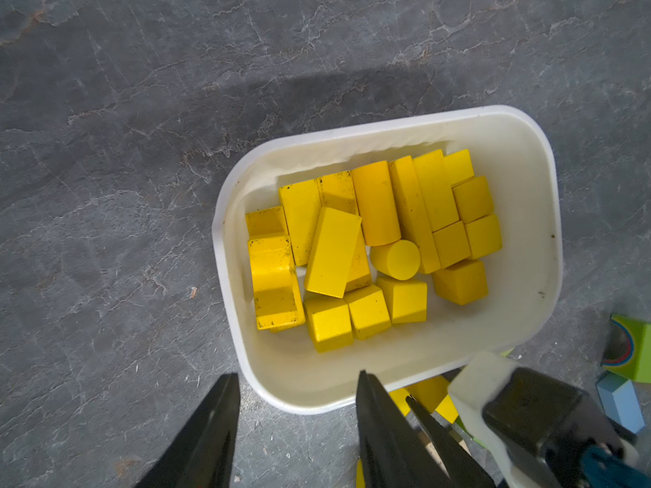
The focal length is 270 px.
The gap between the jaw tips and the blue block is about 41cm.
The remaining forward travel before the fingers are even with the white plastic tub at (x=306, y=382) is 6cm.
